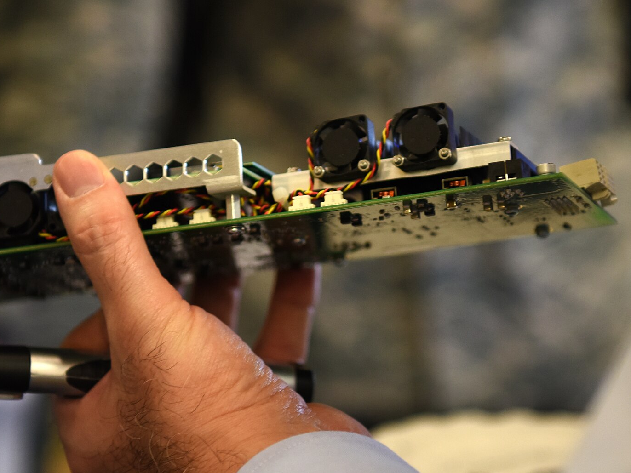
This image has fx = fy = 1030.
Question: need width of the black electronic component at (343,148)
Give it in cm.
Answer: About 2.5 centimeters.

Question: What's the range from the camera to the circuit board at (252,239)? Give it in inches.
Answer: About 16.8 inches.

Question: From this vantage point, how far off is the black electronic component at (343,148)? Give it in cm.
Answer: About 38.4 centimeters.

